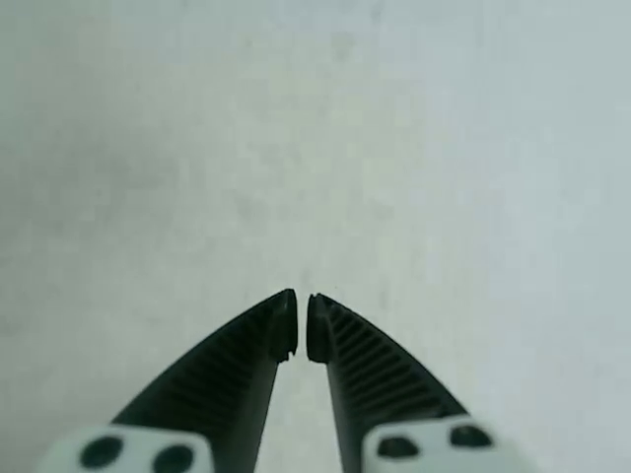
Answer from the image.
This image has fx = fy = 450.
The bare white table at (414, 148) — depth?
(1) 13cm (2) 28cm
(2) 28cm

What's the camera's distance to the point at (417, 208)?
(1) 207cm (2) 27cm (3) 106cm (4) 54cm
(2) 27cm

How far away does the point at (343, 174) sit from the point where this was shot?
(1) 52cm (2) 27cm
(2) 27cm

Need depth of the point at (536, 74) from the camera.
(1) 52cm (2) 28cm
(2) 28cm

